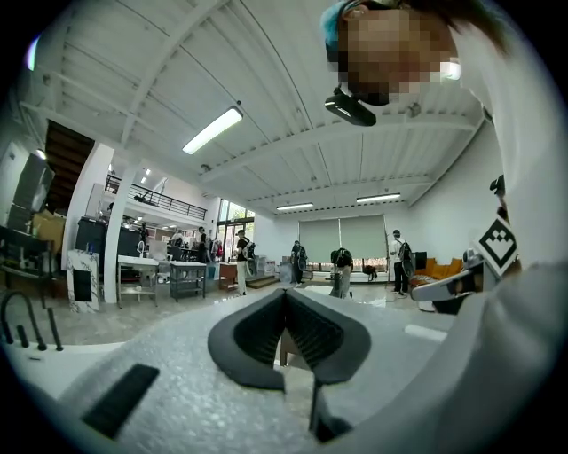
Out of the surface at 356,254 and the surface at 244,211, closest to the camera is the surface at 356,254.
From where the picture was taken, the surface at 358,153 is about 2.17 m away.
Of the surface at 272,246 and the surface at 316,104, nearest the camera position is the surface at 316,104.
Depth-wise, of the surface at 327,269 and the surface at 270,178, the nearer is the surface at 270,178.
The surface at 356,254 and the surface at 358,153 sit about 3.80 m from each other.
The segment joining the surface at 316,104 and the surface at 327,269 has a length of 5.18 m.
A string stretched from the surface at 244,211 to the surface at 272,246 would measure 1.92 m.
